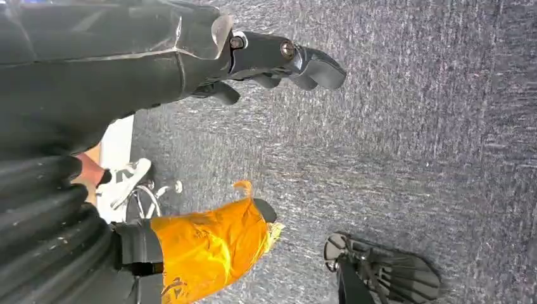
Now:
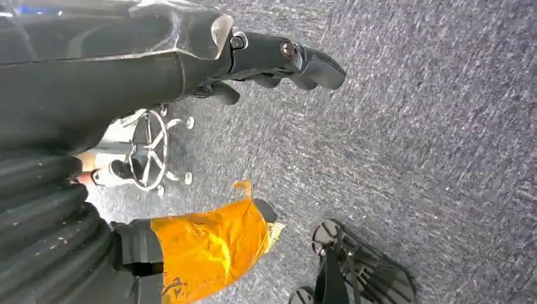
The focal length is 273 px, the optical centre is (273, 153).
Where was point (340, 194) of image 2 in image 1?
[336, 204]
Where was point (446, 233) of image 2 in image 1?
[443, 206]
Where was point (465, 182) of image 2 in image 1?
[440, 153]
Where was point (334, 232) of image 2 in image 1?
[342, 243]
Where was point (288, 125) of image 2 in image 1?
[269, 158]
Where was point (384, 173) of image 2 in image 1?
[368, 171]
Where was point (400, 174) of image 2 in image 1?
[382, 166]
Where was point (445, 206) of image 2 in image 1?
[432, 181]
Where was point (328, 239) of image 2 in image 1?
[339, 251]
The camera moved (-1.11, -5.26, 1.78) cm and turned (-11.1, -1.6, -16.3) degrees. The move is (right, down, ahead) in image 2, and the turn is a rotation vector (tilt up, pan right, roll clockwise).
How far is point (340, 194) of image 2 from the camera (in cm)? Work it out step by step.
In image 1: (336, 204)
Lens distortion: small
With the camera's turn undone = (336, 204) rotated by (11.1, 1.6, 16.3) degrees = (333, 168)
Shift in y = 168 - 194 = -26 px
Pixels from centre = 168 - 153 = 15 px
Depth = (focal length * move down - pixels from centre * move ahead) / shift = (273 * (-5.26) - 15 * 1.78) / (-26) = (-1435.98 - 26.7) / (-26) = -1462.68 / (-26) = 56.3 cm
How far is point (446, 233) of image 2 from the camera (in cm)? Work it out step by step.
In image 1: (443, 206)
Lens distortion: small
With the camera's turn undone = (443, 206) rotated by (11.1, 1.6, 16.3) degrees = (433, 199)
Shift in y = 199 - 233 = -34 px
Pixels from centre = 199 - 153 = 46 px
Depth = (focal length * move down - pixels from centre * move ahead) / shift = (273 * (-5.26) - 46 * 1.78) / (-34) = (-1435.98 - 81.88) / (-34) = -1517.86 / (-34) = 44.6 cm
